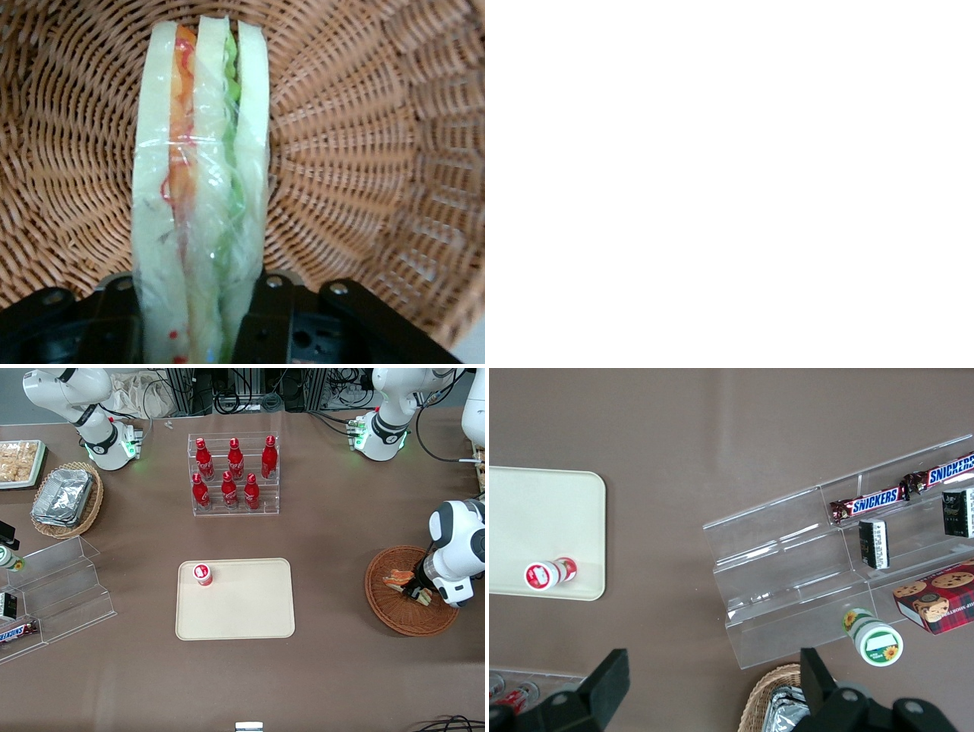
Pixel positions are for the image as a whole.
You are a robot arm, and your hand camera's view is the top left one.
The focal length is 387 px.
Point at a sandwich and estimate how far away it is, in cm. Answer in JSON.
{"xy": [200, 184], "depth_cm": 13.0}
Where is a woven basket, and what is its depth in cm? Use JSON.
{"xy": [412, 85], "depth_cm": 20.4}
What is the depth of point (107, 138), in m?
0.211
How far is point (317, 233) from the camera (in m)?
0.220
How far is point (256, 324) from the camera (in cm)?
9.2
